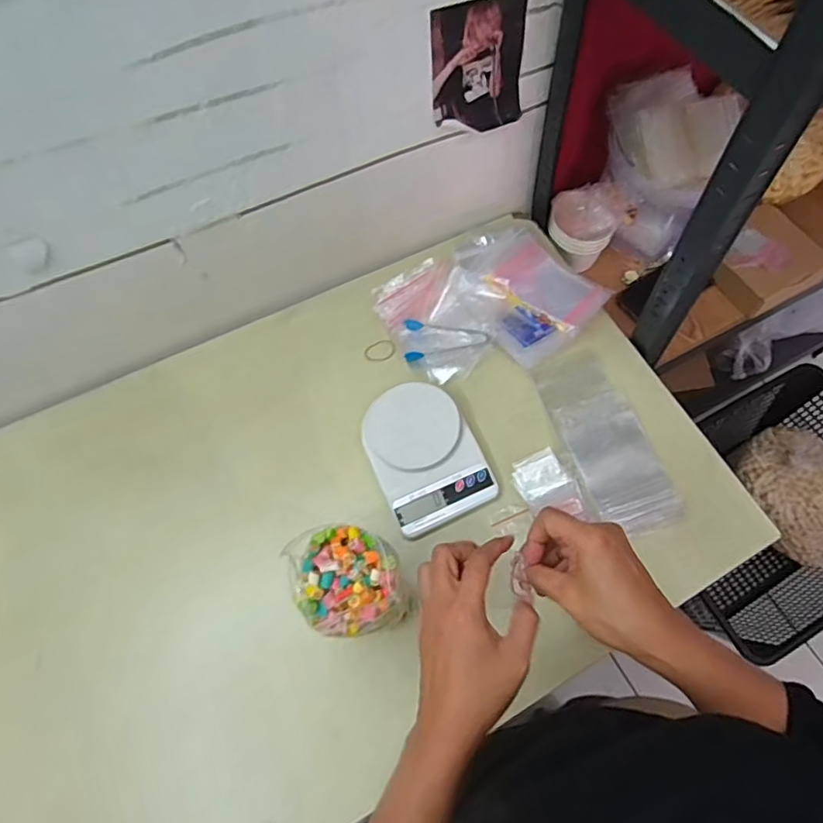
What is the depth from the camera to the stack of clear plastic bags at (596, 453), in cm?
72.1
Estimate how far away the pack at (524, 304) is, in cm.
80.5
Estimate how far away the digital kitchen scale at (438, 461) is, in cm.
70.2
